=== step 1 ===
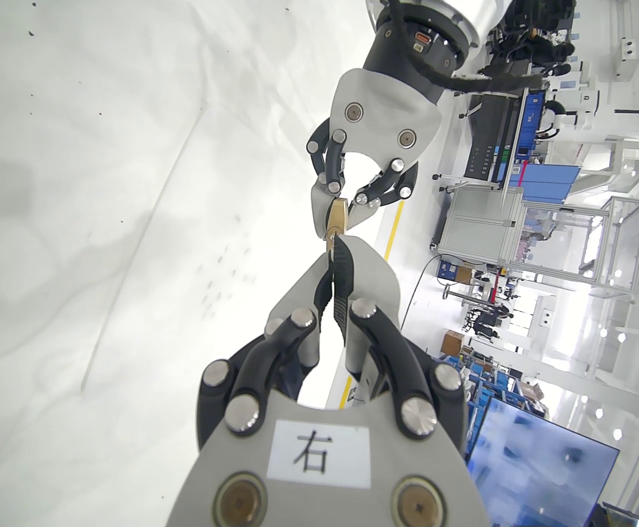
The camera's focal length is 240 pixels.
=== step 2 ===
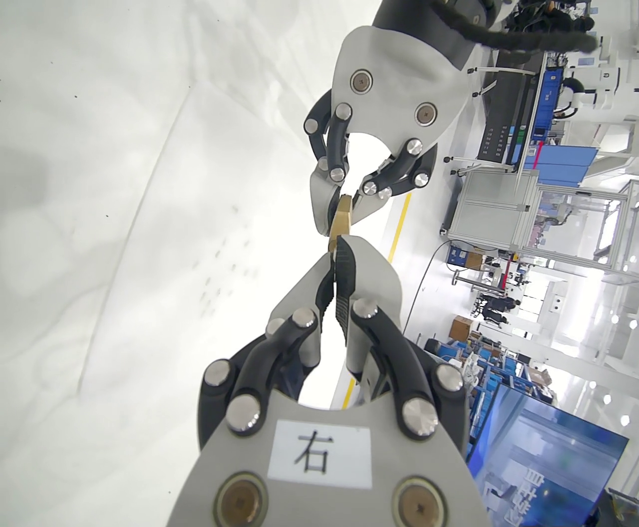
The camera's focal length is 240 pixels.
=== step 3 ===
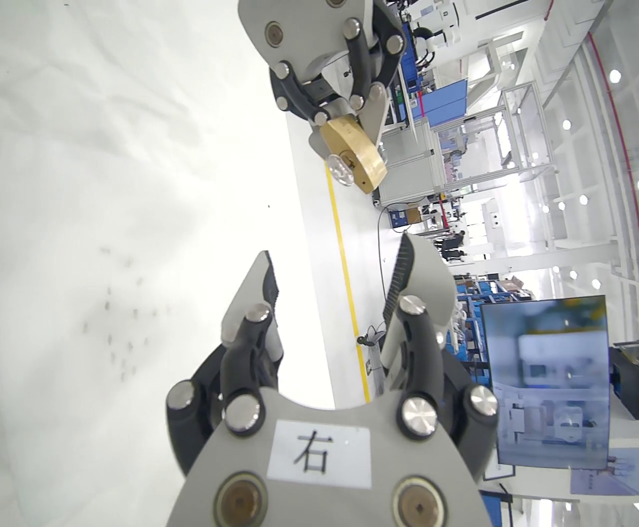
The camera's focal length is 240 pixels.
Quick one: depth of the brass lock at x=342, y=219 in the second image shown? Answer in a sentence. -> It's about 5.5 in away.
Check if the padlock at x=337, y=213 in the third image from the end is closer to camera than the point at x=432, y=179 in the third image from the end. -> yes
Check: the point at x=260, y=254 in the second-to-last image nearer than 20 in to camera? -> yes
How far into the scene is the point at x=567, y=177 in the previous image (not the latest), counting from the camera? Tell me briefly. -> Roughly 182.6 in.
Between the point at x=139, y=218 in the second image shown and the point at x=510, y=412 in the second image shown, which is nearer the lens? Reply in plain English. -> The point at x=139, y=218 in the second image shown, I think.
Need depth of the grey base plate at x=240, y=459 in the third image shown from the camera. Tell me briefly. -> Roughly 2.0 in.
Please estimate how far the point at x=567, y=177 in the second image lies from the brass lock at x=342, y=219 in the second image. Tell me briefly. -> Around 273.6 in.
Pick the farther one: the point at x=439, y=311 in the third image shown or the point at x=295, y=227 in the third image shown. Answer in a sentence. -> The point at x=295, y=227 in the third image shown sits farther back.
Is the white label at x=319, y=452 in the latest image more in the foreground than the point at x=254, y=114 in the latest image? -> yes
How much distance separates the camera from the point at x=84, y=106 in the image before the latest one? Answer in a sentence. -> It's 5.8 in away.
